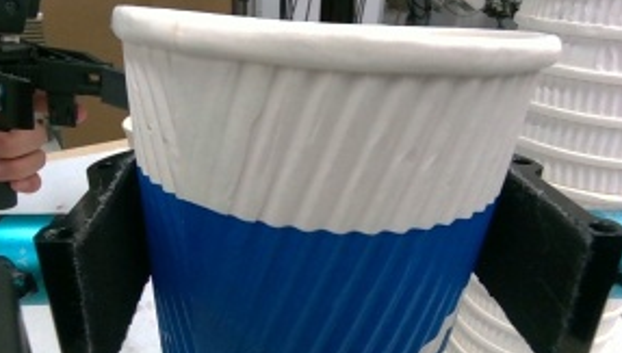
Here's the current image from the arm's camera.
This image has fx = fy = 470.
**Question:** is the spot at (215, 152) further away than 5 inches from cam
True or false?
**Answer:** false

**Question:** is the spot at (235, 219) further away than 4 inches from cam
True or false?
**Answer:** false

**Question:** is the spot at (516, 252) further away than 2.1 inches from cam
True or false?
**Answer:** true

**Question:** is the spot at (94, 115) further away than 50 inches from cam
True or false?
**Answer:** true

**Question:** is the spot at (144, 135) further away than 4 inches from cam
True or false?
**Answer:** false

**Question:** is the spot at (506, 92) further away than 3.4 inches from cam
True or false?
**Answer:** false

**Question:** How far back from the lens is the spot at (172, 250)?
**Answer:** 2.9 inches, roughly.

